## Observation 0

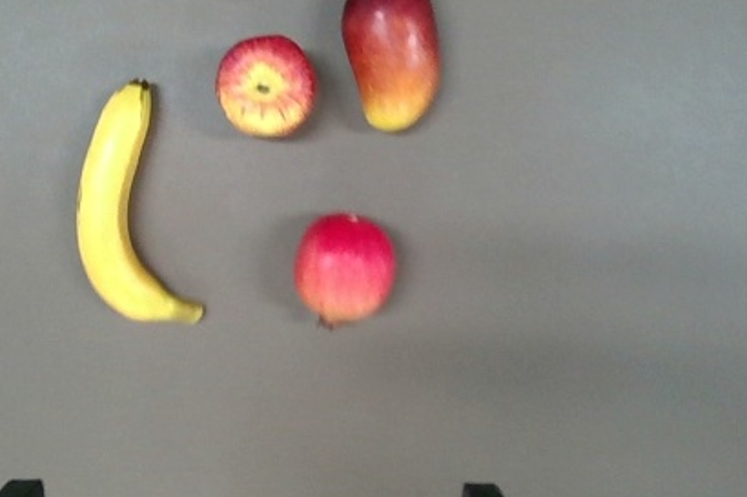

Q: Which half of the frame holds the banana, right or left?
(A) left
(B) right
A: A
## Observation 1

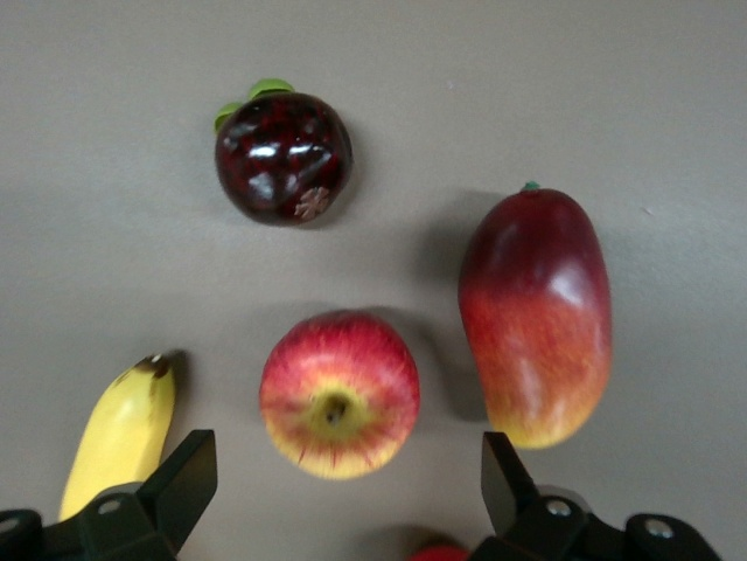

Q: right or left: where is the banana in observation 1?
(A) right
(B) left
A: B
